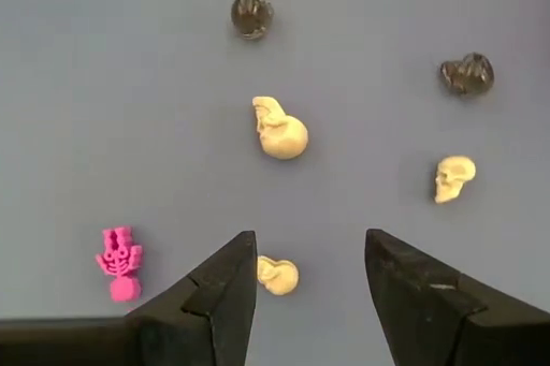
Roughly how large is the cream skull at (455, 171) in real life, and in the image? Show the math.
Real span ≈ 2.0 cm
Endpoints: (455, 156), (455, 198)
Apparent span = 198 - 156 = 42 px
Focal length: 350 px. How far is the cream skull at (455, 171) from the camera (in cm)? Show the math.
Depth = focal length · real span / apparent span = 350 · 2.0 / 42 = 16.7 cm
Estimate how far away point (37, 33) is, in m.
0.19
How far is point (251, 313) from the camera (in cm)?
9.4
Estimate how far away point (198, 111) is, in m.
0.18
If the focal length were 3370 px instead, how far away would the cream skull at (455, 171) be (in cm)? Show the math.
Depth = focal length · real span / apparent span = 3370 · 2.0 / 42 = 160.5 cm
